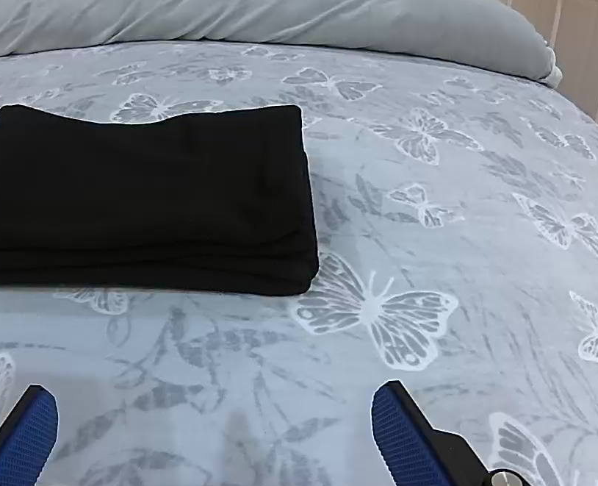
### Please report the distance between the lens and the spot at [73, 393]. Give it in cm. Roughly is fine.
Roughly 22 cm.

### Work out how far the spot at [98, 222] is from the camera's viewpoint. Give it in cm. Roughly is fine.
Somewhere near 27 cm.

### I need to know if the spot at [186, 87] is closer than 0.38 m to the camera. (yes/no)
No

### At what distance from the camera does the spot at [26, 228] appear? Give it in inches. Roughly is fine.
It's roughly 10 in from the lens.

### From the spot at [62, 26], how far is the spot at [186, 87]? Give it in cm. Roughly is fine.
I'd say 47 cm.

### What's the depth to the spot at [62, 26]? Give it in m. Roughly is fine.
I'd say 0.82 m.

